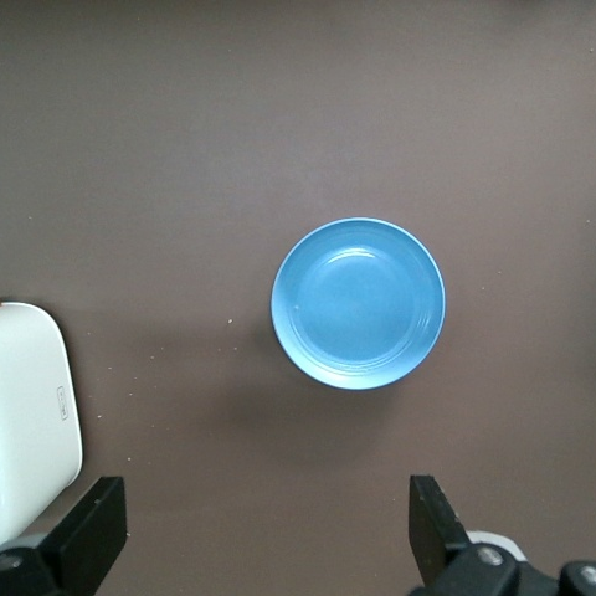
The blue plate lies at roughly 0.567 m from the camera.
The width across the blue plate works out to 0.196 m.
